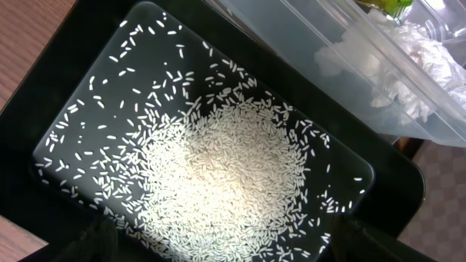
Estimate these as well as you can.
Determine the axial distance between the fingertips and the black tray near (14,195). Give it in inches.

3 in more.

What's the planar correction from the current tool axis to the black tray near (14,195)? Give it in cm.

Move 15 cm to the left and 4 cm down.

